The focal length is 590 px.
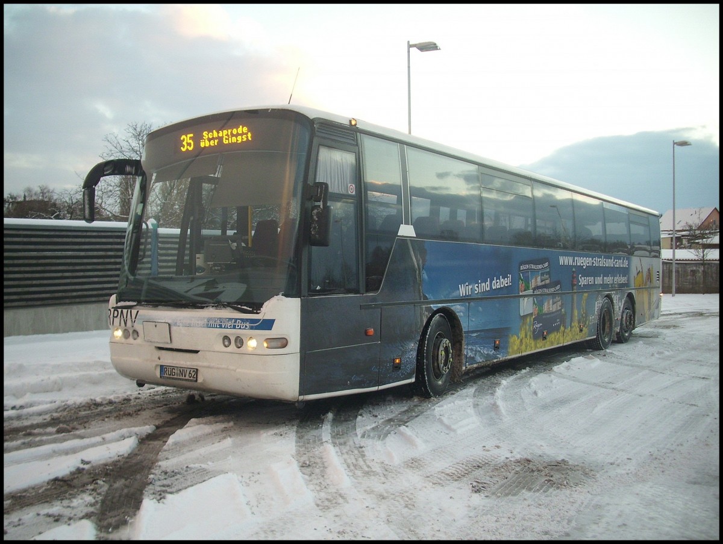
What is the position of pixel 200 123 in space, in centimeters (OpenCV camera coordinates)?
(-180, -166, 660)

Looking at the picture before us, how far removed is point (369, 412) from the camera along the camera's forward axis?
7188mm

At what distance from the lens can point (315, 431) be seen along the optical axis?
627 centimetres

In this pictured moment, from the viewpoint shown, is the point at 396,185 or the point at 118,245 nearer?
the point at 396,185

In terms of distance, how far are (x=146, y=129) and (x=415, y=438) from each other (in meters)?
24.6

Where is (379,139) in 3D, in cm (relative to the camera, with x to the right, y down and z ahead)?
(22, -163, 730)

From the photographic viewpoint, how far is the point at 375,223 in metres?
6.97

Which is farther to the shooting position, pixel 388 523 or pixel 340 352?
pixel 340 352

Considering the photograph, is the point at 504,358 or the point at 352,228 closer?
the point at 352,228

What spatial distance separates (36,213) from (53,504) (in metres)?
21.3

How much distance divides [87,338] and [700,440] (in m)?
10.6

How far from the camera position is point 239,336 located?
229 inches

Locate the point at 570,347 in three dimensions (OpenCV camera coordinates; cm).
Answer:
(517, 188, 1465)

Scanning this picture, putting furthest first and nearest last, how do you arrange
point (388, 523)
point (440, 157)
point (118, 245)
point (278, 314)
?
1. point (118, 245)
2. point (440, 157)
3. point (278, 314)
4. point (388, 523)

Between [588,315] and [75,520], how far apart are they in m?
11.6

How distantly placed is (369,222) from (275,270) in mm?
1505

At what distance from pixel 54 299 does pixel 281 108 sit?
28.0 ft

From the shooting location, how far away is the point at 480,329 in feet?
29.6

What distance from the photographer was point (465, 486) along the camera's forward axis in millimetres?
4750

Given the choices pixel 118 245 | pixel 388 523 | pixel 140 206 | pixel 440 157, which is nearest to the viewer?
pixel 388 523

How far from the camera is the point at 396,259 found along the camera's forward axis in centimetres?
729

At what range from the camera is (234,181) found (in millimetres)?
6270

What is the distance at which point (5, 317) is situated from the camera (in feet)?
37.7
